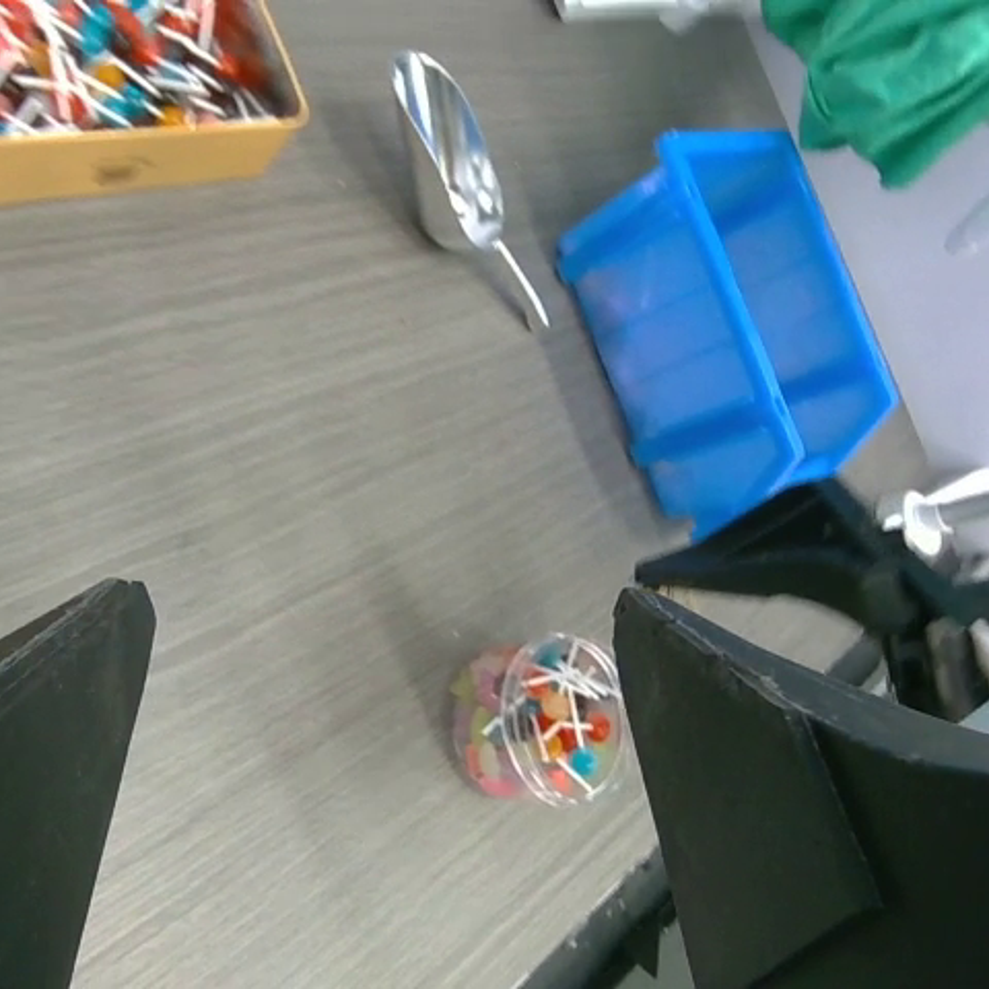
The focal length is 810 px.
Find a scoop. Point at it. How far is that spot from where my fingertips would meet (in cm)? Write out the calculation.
Where the fingertips would meet: pixel (379, 598), depth ≈ 14.9 cm
Scoop: pixel (462, 205), depth ≈ 45.6 cm
Ahead = object depth - fingertip depth = 45.6 - 14.9 = 30.7 cm
Right of the fingertips ≈ 4.0 cm
Down from the fingertips ≈ -18.4 cm
Distance = √(ahead² + right² + down²) = √(30.7² + 4.0² + (-18.4)²) = 36.0 cm
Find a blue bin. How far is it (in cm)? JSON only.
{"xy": [709, 279], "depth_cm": 46.9}
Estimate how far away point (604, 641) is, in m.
0.498
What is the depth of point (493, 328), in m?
0.509
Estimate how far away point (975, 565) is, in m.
0.835
